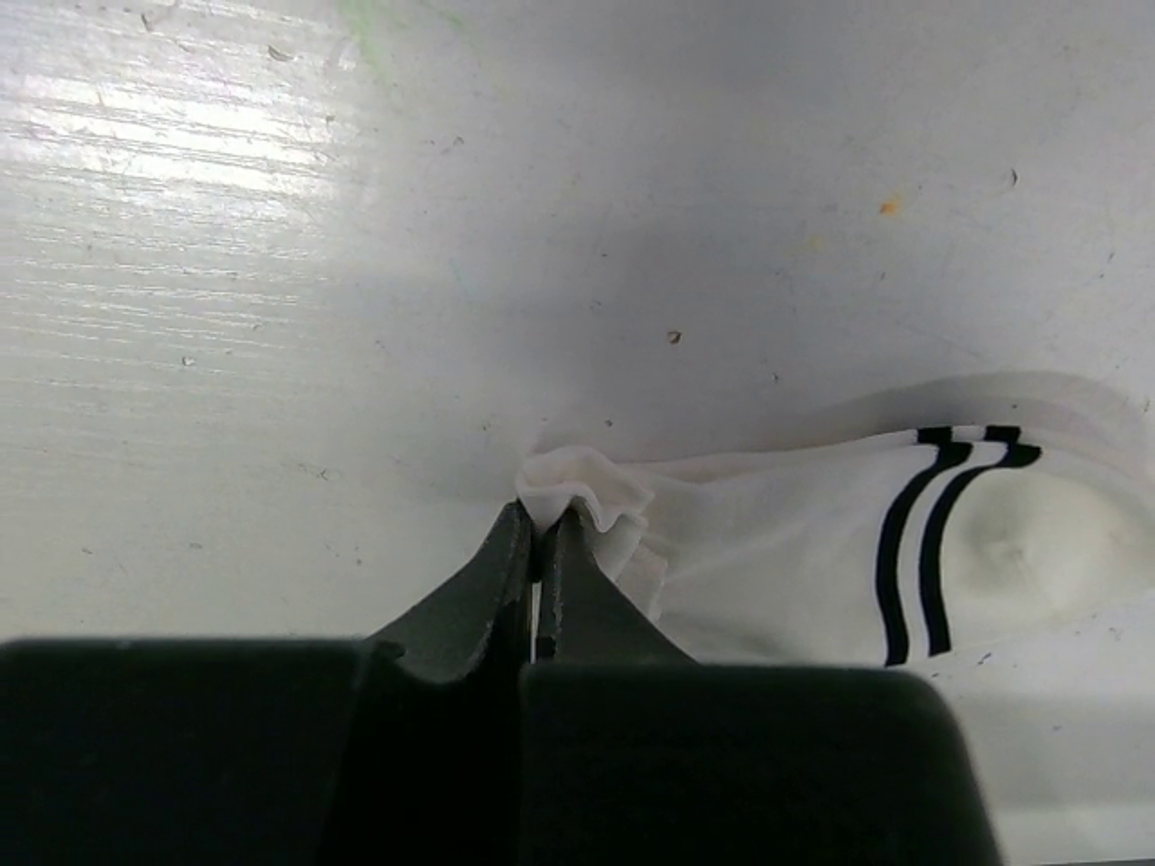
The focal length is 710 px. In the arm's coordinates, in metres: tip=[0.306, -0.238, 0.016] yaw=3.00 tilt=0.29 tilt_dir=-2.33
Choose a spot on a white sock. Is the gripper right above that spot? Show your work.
White sock: pixel (896, 549)
Spot straight below the gripper: (542, 494)
Error right in the image ~ 0.090 m
Error up in the image ~ -0.028 m
Image right, in the arm's axes = (cos(yaw), sin(yaw)) = (cos(3.00), sin(3.00)) = (-0.990, 0.141)
Image up, in the arm's axes = (-sin(yaw), cos(yaw)) = (-0.141, -0.990)
Move = error right * image right + error up * image up = 0.090 * (-0.990, 0.141) + (-0.028) * (-0.141, -0.990) = (-0.085, 0.040) m
New position = tip + move = (0.306, -0.238) + (-0.085, 0.040) = (0.221, -0.198) m
Length of the move = sqrt((-0.085)**2 + 0.040**2) = 0.094 m
Lined up (within 0.02 m)? 0.094 >= 0.02, so no
